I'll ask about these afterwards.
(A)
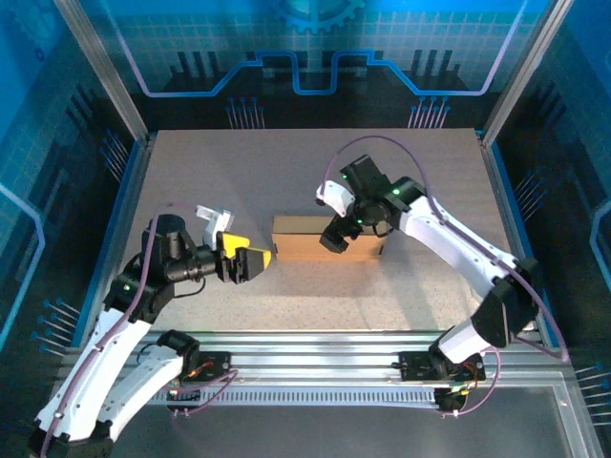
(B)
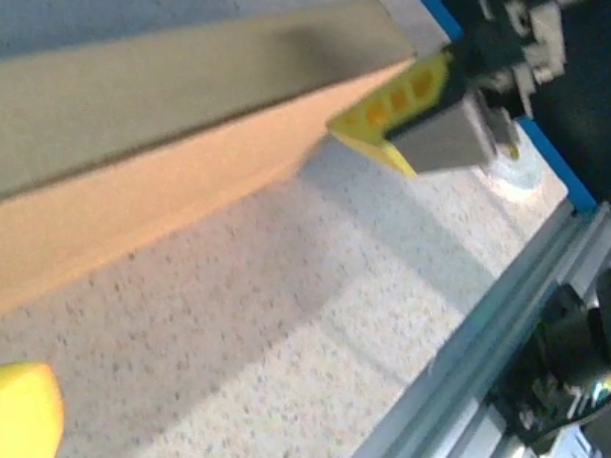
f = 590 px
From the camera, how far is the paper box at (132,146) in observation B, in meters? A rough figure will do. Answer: I'd say 0.23 m.
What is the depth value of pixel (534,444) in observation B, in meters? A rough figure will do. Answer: I'd say 0.49 m.
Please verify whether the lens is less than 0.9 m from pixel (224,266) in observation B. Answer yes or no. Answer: yes
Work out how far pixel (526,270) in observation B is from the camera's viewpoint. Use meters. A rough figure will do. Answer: Maybe 0.61 m.
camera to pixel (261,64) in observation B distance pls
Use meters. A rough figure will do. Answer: The depth is 0.28 m.
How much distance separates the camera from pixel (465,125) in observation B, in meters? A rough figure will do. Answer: Approximately 0.21 m.
